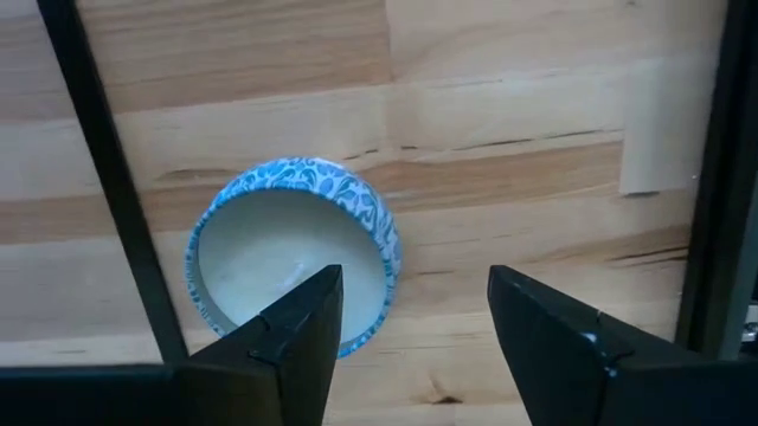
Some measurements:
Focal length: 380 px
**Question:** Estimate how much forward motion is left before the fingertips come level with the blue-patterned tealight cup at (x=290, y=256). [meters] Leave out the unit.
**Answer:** 0.006

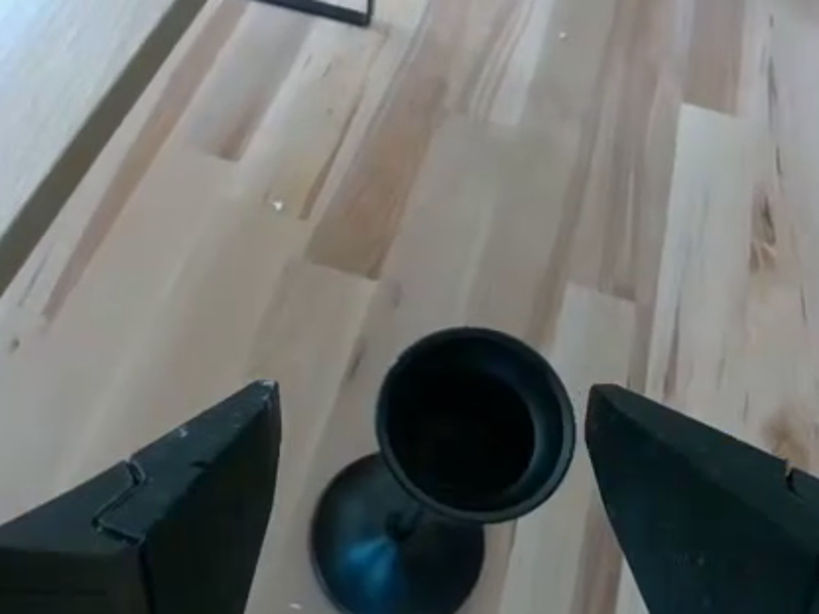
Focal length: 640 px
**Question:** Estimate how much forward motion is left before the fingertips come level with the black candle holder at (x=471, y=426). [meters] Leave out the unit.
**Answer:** 0.010

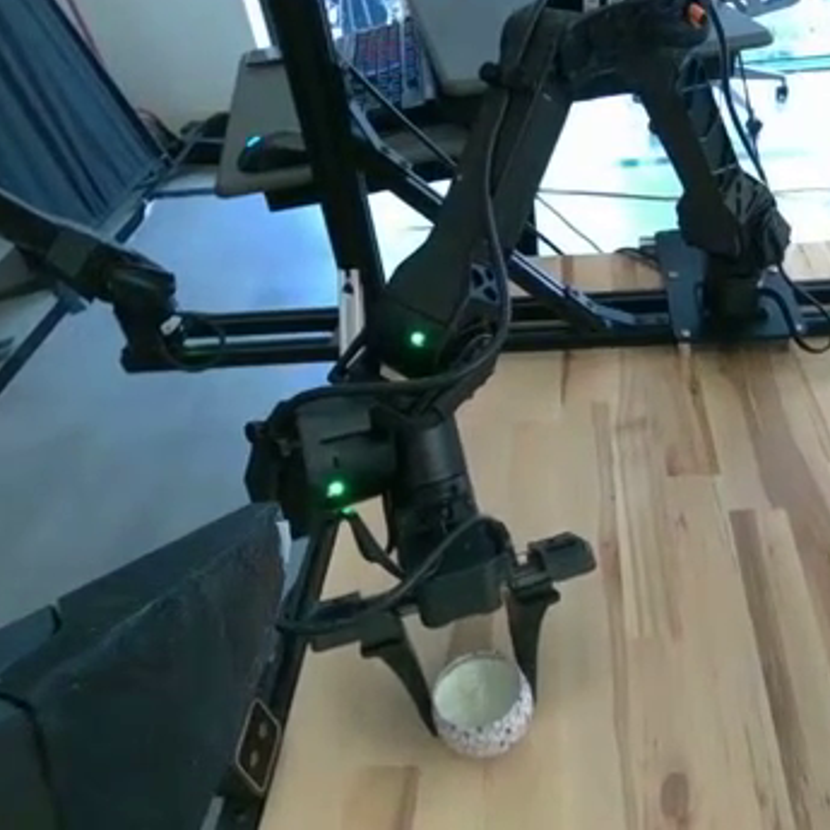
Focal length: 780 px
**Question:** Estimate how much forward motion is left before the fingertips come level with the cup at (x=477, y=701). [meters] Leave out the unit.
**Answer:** 0.297

